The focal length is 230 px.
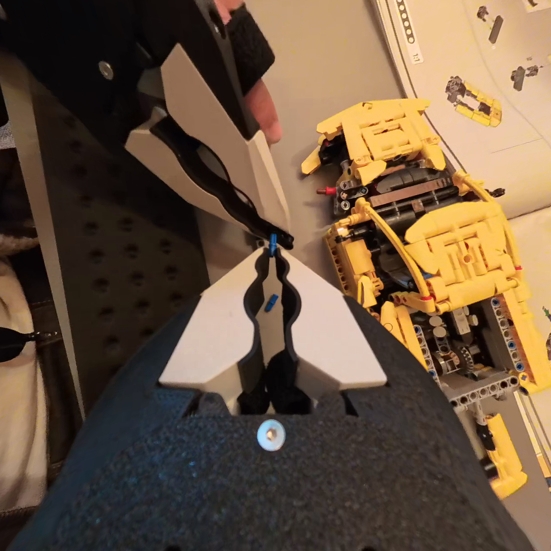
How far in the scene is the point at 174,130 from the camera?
0.122 metres

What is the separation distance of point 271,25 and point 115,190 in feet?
0.705

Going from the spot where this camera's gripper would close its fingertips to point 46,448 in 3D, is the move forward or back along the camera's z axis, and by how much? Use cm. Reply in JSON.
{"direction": "forward", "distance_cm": 5.0}

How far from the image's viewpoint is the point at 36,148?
0.196 metres

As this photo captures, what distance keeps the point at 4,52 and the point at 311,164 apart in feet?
0.923

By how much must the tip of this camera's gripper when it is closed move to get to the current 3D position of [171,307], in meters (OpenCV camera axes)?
(-0.078, 0.039, 0.023)

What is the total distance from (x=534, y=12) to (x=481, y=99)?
0.123m

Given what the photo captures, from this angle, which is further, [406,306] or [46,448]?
[46,448]

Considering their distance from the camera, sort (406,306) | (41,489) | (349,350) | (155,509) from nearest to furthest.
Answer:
1. (155,509)
2. (349,350)
3. (406,306)
4. (41,489)

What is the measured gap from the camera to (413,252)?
14.3cm

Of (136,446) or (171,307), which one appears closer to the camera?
(136,446)

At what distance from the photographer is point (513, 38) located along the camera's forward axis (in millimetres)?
233

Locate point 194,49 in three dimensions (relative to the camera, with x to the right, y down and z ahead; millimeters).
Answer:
(-30, -84, 86)

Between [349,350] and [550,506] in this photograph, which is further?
[550,506]

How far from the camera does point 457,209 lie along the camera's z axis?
148mm

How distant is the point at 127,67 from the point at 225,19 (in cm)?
4.7

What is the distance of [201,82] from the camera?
0.093 metres

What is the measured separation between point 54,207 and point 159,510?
0.210 metres

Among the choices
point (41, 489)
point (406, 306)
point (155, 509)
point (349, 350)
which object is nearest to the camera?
point (155, 509)

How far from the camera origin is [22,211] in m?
0.237

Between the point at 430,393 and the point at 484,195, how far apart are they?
16.8cm

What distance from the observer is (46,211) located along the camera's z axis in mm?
192

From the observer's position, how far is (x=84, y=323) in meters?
0.164

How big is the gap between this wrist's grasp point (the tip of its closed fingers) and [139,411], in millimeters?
112

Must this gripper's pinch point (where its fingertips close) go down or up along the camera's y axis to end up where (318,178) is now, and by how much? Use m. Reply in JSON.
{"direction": "up", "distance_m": 0.075}

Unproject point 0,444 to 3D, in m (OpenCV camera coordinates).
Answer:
(-0.213, 0.131, 0.179)

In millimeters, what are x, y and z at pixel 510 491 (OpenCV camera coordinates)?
(198, 182, 195)
